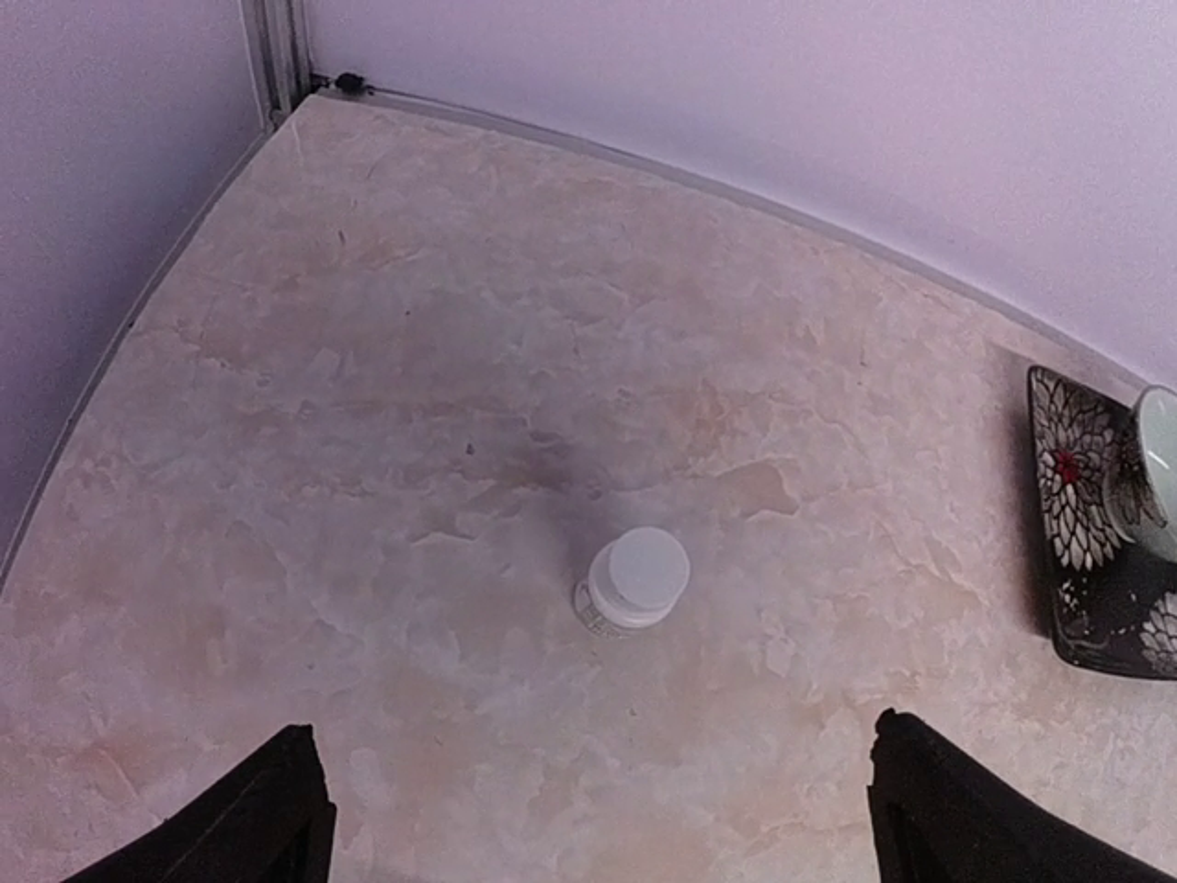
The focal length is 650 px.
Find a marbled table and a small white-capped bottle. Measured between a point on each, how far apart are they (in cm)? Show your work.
Marbled table: at (366, 366), depth ~ 29.3 cm
Small white-capped bottle: at (633, 576), depth ~ 21.3 cm
Difference across the image ~ 14.4 cm
Depth difference = 29.3 - 21.3 = 8.0 cm
Total distance = sqrt(difference across the image**2 + depth difference**2) = sqrt(14.4**2 + 8.0**2) = 16.5 cm
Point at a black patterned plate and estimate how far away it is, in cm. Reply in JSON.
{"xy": [1091, 534], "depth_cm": 32.2}
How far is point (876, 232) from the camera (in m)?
0.421
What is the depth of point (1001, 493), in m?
0.331
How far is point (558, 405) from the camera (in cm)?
30.2
